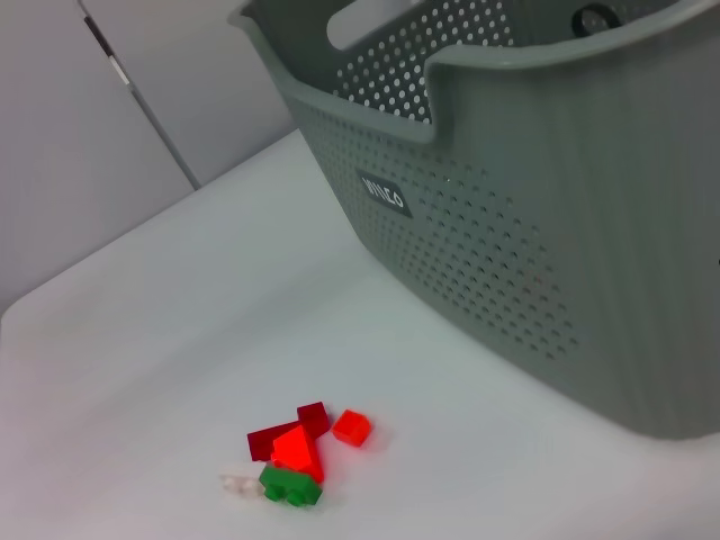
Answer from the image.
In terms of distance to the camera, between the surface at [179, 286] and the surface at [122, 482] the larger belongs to the surface at [179, 286].
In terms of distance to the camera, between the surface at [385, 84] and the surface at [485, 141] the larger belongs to the surface at [385, 84].
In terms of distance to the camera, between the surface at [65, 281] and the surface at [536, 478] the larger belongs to the surface at [65, 281].
